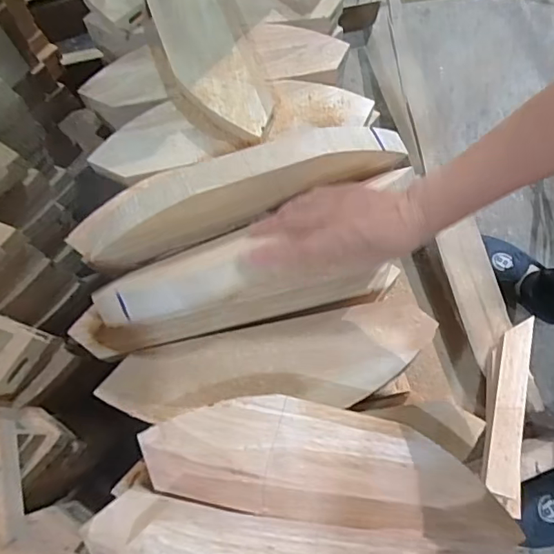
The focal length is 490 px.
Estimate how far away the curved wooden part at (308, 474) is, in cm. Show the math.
Endpoints: (141, 452), (515, 520)
Physical size ~ 32.7 cm
Size in pixels = sqrt((515 - 141)**2 + (520 - 452)**2) = 380 px
Depth = focal length * physical size / size in pixels = 490 * 32.7 / 380 = 42.2 cm
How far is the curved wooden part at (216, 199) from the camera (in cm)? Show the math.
Endpoints: (76, 251), (390, 130)
Physical size ~ 34.0 cm
Size in pixels = sqrt((390 - 76)**2 + (251 - 130)**2) = 337 px
Depth = focal length * physical size / size in pixels = 490 * 34.0 / 337 = 49.4 cm
